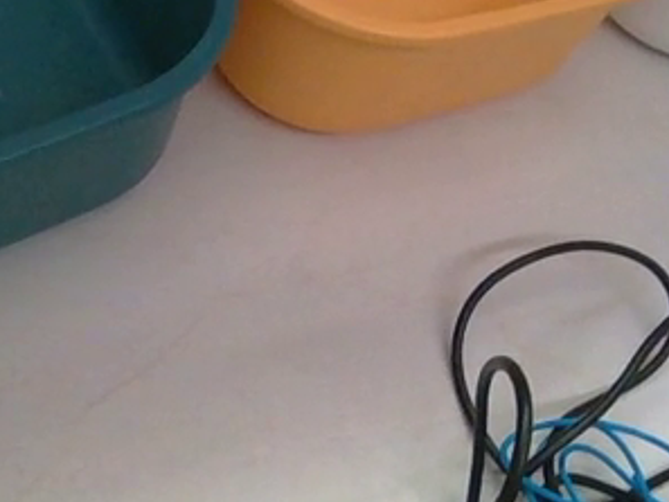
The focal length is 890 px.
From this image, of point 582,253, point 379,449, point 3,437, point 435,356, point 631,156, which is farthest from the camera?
point 631,156

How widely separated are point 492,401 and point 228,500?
0.086 meters

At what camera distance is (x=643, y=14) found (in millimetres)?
349

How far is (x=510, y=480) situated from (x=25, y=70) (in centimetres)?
18.8

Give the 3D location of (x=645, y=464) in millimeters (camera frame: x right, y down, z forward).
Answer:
(92, 64, 272)

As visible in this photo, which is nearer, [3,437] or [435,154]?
[3,437]

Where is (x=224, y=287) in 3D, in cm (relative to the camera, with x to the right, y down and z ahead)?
(-3.3, 1.1, 25.8)

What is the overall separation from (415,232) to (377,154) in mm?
31

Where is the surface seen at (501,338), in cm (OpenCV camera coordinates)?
(5.1, 2.7, 27.8)

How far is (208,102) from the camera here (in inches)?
11.39

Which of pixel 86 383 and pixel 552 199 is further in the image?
pixel 552 199

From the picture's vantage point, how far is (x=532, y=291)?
291 millimetres

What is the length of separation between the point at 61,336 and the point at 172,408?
0.118 feet

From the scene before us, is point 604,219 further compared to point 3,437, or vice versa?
point 604,219

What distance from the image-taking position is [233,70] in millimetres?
281

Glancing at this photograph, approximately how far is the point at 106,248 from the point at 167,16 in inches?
2.79

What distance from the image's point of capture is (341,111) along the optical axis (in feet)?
0.914

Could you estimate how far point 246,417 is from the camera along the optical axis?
0.790ft

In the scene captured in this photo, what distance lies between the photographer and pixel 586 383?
279 millimetres

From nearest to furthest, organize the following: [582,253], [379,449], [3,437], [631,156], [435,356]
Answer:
[3,437] → [379,449] → [435,356] → [582,253] → [631,156]

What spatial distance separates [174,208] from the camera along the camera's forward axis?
26.6cm

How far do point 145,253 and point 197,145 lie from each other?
1.72 inches

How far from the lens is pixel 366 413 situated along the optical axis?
0.252 m
